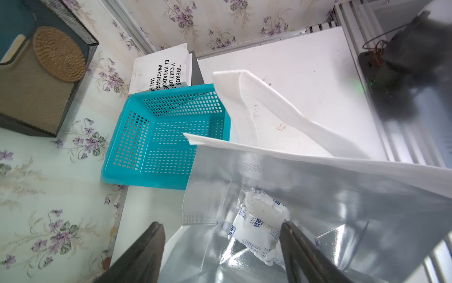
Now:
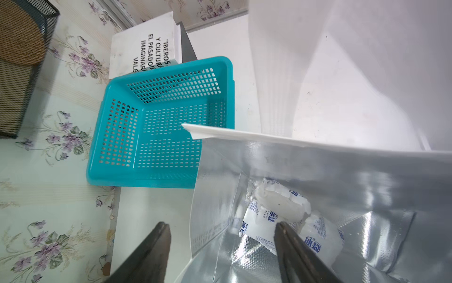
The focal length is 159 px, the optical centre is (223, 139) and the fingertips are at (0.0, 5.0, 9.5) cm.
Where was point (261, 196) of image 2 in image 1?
[249, 203]
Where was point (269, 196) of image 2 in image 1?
[255, 203]
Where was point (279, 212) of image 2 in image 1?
[263, 219]
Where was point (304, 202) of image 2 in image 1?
[284, 210]
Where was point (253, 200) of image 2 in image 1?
[243, 207]
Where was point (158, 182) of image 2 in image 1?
[161, 183]
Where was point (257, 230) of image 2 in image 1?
[244, 233]
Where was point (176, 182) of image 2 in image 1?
[177, 185]
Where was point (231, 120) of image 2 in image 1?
[227, 134]
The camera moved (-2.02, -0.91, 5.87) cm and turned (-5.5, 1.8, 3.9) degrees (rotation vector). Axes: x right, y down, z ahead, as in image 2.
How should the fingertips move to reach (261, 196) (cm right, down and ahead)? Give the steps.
In image 1: (249, 203)
Lens distortion: small, but non-square pixels can throw off triangulation
Depth by eye ≈ 32.6 cm
Right of the camera ≈ 8.0 cm
Down from the camera ≈ 10.9 cm
Offset = (right, down, depth) − fingertips = (8.0, 10.9, 32.6) − (0.0, 5.0, 9.5) = (8.0, 5.9, 23.1) cm
Would the fingertips close on that exact spot? no
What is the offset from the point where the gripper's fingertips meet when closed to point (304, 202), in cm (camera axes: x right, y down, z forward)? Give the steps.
In image 1: (284, 210)
Lens distortion: small
Corrected for the turn = (284, 210) rotated by (5.5, -1.8, -3.9) degrees = (280, 188)
Disparity in x = 280 − 304 = -24 px
Pixels from centre = 280 − 223 = 57 px
Depth = (focal length × move right − pixels from centre × move ahead) / disparity = (159 × (-2.02) − 57 × 5.87) / (-24) = (-321.18 − 334.59) / (-24) = -655.77 / (-24) = 27.3 cm
Right of the camera ≈ 14.0 cm
Down from the camera ≈ 10.1 cm
Offset = (right, down, depth) − fingertips = (14.0, 10.1, 27.3) − (0.0, 5.0, 9.5) = (14.0, 5.1, 17.8) cm
Would the fingertips close on that exact spot? no
